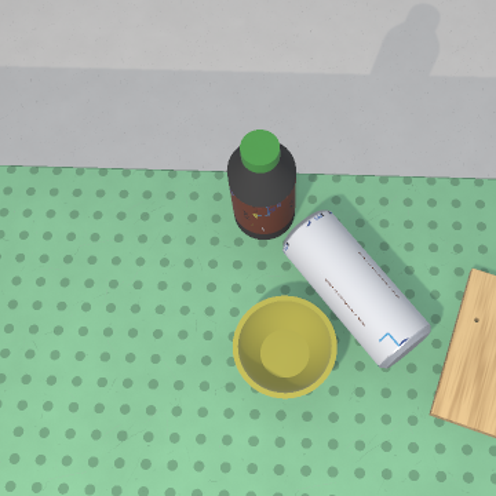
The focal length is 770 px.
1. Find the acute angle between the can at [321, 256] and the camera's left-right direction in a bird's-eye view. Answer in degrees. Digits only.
53
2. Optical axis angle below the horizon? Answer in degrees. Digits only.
70
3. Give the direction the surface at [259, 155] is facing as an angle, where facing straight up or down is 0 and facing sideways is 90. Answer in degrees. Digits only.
0
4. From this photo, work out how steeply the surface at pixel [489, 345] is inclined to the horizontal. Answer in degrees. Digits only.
0
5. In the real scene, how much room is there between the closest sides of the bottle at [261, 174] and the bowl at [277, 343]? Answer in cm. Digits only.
6.2
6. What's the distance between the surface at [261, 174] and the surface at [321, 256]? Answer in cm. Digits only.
8.8
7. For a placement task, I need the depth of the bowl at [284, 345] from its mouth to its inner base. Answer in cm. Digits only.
2.8
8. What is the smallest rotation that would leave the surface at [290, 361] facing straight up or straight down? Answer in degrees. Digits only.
0
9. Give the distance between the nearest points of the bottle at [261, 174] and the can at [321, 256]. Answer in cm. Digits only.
1.5
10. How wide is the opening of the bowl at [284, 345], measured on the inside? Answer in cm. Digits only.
7.5
